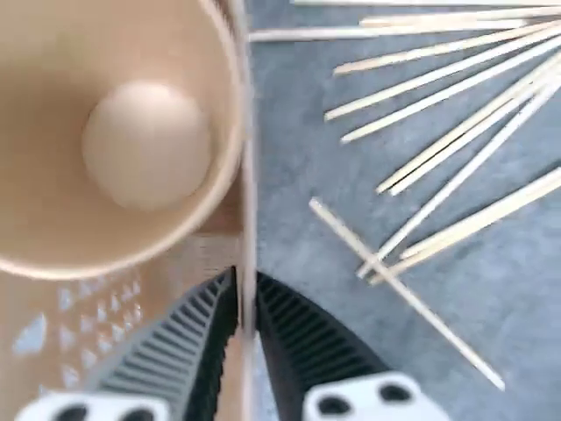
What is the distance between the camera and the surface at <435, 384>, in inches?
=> approximately 10.2 inches
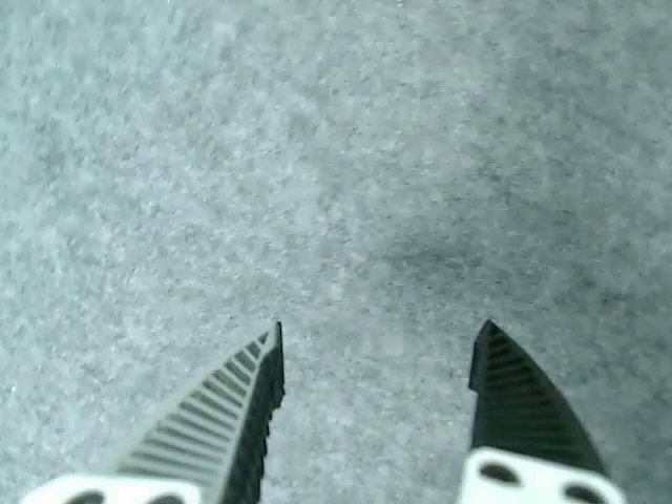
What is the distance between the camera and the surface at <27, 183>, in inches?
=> approximately 6.6 inches
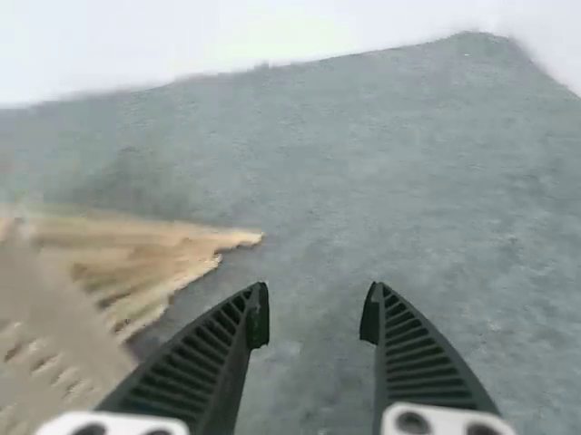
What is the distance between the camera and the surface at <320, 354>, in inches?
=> approximately 9.9 inches
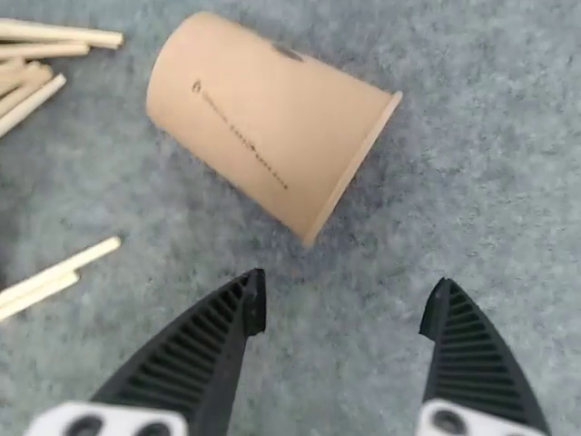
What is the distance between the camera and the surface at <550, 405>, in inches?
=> approximately 8.3 inches
